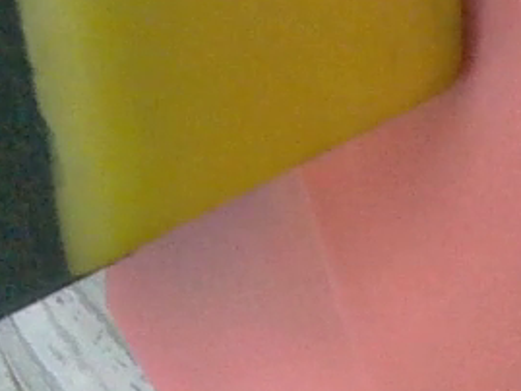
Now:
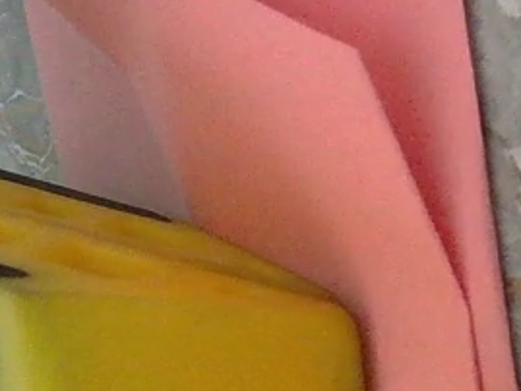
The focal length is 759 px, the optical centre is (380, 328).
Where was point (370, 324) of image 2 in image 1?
moved
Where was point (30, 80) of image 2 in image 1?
out of view
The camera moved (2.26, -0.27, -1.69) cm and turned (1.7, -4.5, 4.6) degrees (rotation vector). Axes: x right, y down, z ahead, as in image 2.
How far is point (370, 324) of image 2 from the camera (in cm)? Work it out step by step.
Same point in image 1: it moved, so can't triangulate
Depth by eye: about 8.6 cm
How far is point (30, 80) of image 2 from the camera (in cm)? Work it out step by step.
Same point in image 1: out of view, so can't triangulate
Depth by eye: about 14.0 cm
